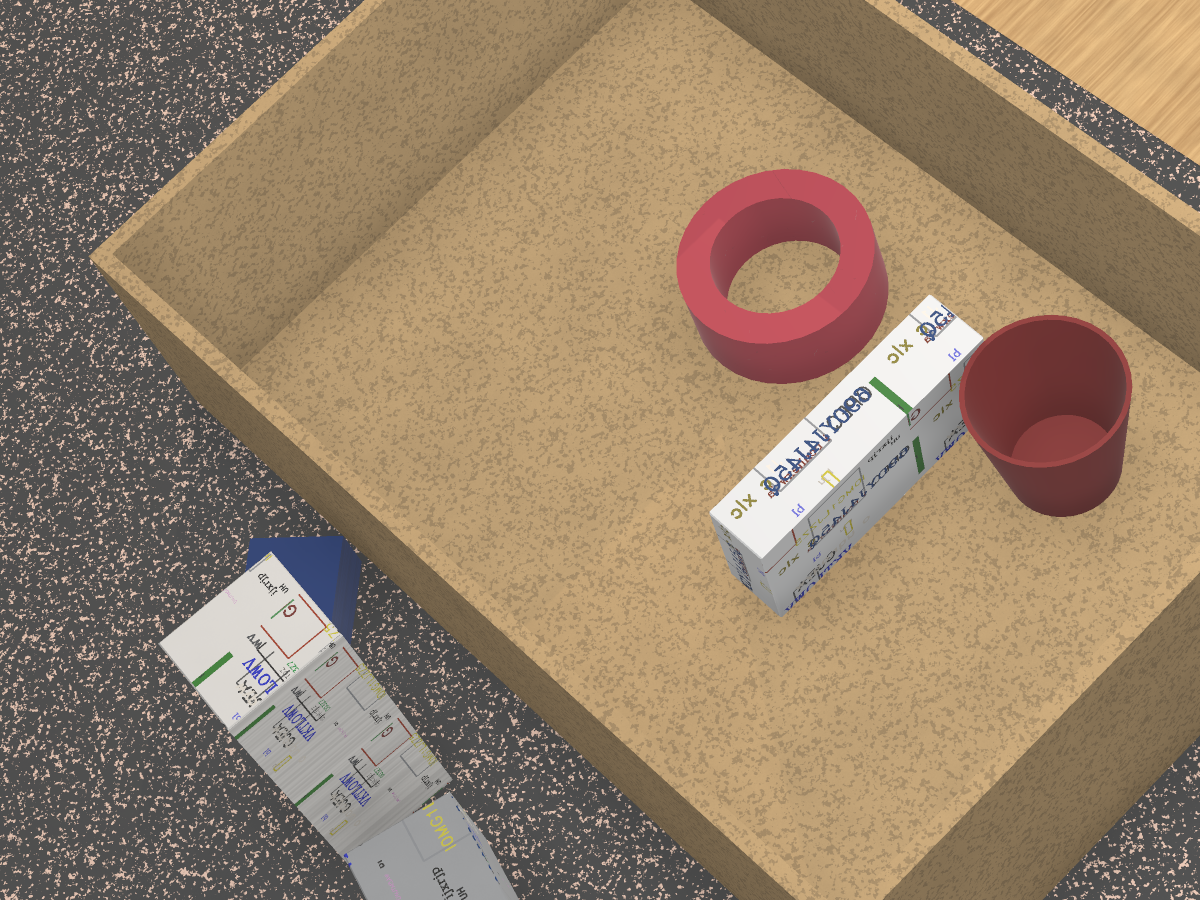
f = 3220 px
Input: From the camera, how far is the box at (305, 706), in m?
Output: About 1.64 m.
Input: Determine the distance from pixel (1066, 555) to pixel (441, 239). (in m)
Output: roughly 0.44 m
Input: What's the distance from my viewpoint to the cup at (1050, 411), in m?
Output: That's 1.79 m.
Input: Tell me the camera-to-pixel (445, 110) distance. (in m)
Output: Approximately 1.94 m.
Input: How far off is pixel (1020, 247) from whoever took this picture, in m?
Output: 1.85 m, roughly.
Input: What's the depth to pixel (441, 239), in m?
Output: 1.95 m or so.
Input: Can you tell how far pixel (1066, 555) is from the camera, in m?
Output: Somewhere near 1.76 m.
